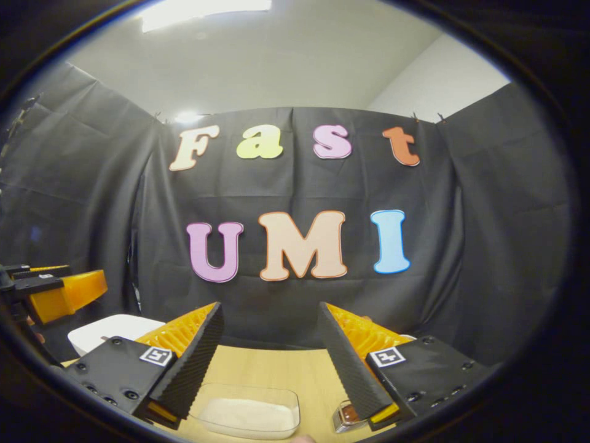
What's the depth to point [272, 91]?
A) 1.887 meters B) 3.233 meters
Answer:
A
Distance to point [192, 95] exceeds distance to point [279, 255] by how much?
A) 0.365 meters B) 0.704 meters
Answer:
B
How far into the scene is point [129, 301], counting from the camera?
A) 1.562 meters B) 0.992 meters C) 0.630 meters D) 0.400 meters
Answer:
C
Tell me the distance between the camera and point [257, 131].
A) 1.005 meters B) 1.681 meters C) 0.601 meters
Answer:
A
what depth is point [142, 175] at
A) 0.755 meters B) 1.292 meters
Answer:
A
what depth is point [152, 269] at
A) 3.187 meters B) 0.739 meters C) 6.617 meters D) 1.535 meters
Answer:
B
